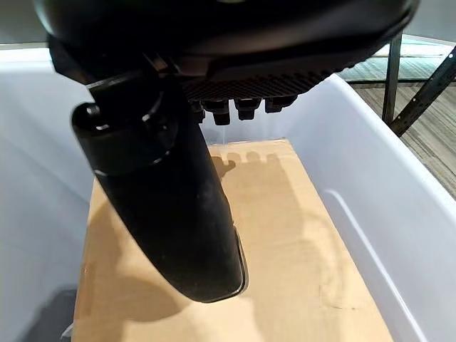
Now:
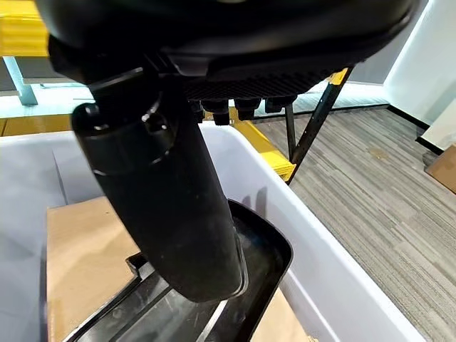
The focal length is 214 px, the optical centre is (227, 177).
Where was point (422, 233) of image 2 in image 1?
out of view
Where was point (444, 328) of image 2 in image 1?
out of view
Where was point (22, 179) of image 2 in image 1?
hidden
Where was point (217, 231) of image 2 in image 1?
on the gripper
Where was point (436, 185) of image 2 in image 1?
out of view
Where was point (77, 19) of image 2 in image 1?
on the gripper
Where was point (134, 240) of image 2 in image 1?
on the gripper
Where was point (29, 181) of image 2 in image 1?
hidden
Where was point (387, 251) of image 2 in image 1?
out of view
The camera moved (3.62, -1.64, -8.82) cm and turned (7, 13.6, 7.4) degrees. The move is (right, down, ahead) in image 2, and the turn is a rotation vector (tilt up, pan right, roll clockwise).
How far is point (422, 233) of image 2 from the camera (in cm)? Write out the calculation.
In image 1: out of view, so can't triangulate
Depth by eye ≈ 104.7 cm
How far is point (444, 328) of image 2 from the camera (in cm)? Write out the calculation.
In image 1: out of view, so can't triangulate
Depth by eye ≈ 73.2 cm
